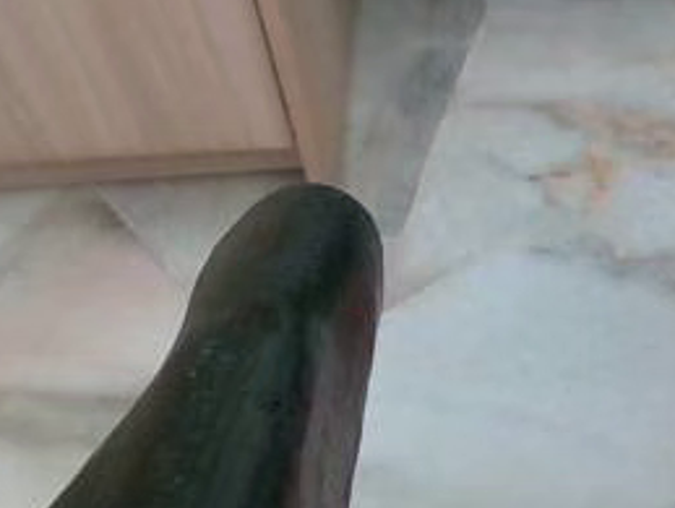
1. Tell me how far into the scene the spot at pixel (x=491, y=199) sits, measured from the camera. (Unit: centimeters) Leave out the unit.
87.9
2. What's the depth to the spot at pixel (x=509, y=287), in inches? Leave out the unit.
32.3
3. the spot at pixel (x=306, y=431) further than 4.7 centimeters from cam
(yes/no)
yes
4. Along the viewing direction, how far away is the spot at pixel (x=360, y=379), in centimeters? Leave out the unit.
9.9
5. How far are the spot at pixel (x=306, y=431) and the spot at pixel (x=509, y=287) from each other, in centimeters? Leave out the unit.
76.3
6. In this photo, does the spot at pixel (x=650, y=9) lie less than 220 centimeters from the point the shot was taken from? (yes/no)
yes
